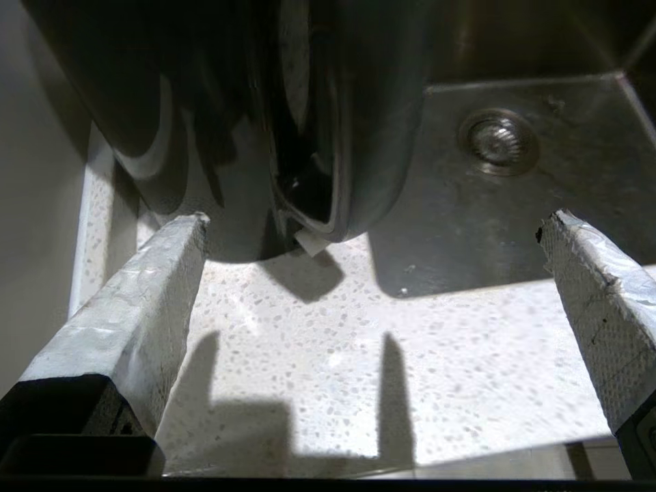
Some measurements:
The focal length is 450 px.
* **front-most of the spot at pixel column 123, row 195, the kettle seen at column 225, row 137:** the kettle seen at column 225, row 137
